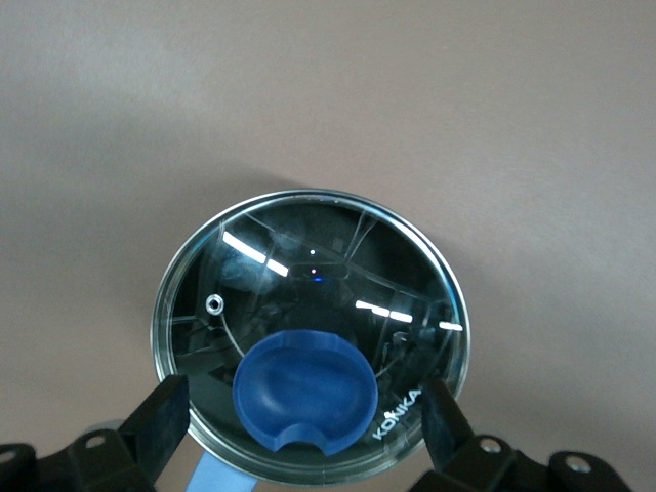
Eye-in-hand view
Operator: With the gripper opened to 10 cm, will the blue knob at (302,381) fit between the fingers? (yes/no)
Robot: Yes
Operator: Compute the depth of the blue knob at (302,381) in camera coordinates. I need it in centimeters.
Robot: Around 16.9 cm
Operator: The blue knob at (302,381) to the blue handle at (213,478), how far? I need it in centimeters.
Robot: Around 11.9 cm
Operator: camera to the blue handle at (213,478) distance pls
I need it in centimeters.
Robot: Around 23.5 cm
